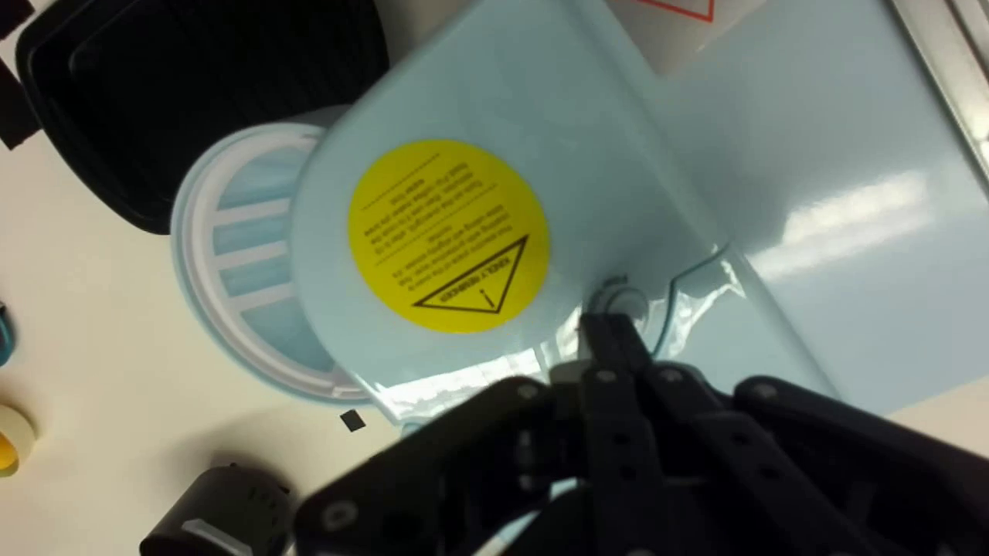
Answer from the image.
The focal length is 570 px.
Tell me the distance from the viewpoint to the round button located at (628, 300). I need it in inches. About 6.8 inches from the camera.
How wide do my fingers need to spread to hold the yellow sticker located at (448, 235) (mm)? Probably around 64 millimetres.
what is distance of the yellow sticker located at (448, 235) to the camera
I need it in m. The depth is 0.175 metres.
